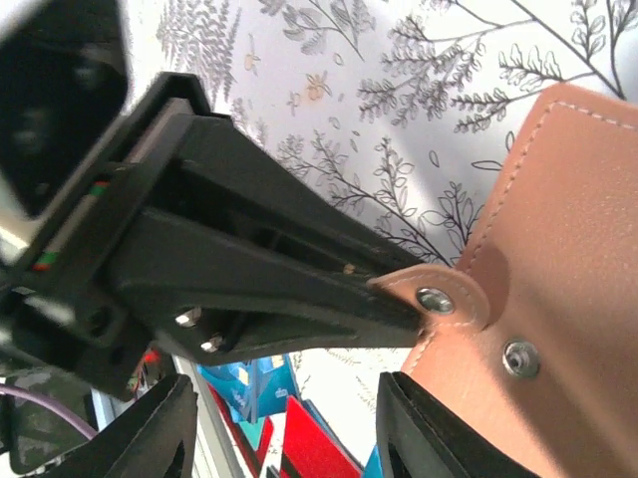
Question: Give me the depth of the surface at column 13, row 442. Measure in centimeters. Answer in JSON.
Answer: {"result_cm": 188.4}

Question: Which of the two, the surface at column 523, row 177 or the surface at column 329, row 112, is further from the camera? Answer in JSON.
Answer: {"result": "surface at column 329, row 112"}

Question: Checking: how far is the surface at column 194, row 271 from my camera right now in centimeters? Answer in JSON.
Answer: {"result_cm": 10.3}

